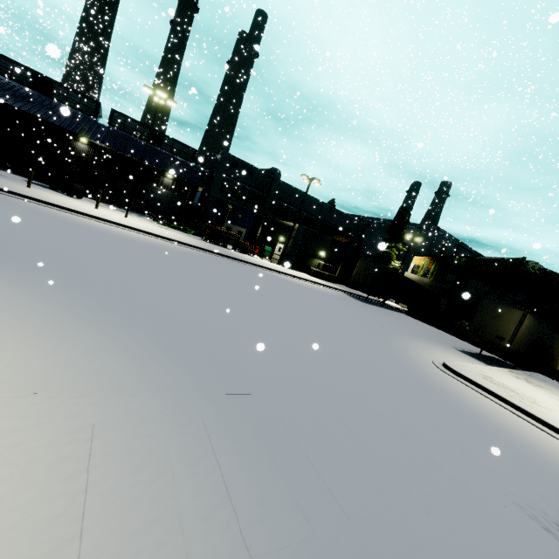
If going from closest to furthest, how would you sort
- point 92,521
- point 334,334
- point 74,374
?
1. point 92,521
2. point 74,374
3. point 334,334

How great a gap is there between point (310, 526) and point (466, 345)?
27.0 meters

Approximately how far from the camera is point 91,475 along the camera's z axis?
285cm

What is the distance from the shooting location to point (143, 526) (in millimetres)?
2594

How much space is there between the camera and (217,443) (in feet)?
12.6

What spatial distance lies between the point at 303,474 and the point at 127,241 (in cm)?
1498

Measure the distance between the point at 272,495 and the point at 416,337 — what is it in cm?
1806

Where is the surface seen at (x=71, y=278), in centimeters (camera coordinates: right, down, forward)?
(-564, -4, 757)

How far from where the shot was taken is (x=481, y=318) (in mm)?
19266

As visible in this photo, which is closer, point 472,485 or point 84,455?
point 84,455

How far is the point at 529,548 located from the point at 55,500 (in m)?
6.16

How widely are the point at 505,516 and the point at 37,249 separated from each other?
42.7ft

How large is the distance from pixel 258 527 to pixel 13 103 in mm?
36628

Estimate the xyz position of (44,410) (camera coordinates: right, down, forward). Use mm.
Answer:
(-2837, 1585, 3369)

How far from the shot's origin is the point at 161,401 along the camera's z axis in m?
4.24

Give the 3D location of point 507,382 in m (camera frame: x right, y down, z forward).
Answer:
(11.32, 5.11, 13.91)

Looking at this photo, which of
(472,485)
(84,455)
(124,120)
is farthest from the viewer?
(124,120)

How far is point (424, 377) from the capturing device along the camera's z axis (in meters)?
10.5

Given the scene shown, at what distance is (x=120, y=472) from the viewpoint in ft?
9.82

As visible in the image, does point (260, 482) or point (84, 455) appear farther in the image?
point (260, 482)

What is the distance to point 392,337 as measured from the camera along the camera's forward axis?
1581 cm

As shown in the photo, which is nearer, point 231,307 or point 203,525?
point 203,525

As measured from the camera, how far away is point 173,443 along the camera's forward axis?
3588 mm
